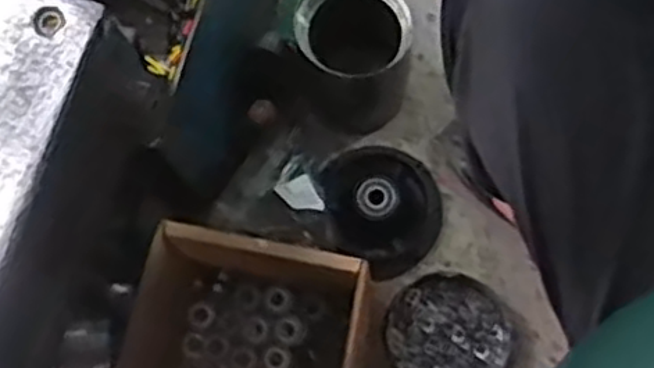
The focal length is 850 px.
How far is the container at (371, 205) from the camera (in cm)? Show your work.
Edge pixels: (356, 148), (406, 273)
Real size ≈ 14.6 cm
Size in the image = √((406 - 356)² + (273 - 148)²) = 135 px
Depth = focal length · real size / size in the image = 850 · 14.6 / 135 = 91.9 cm
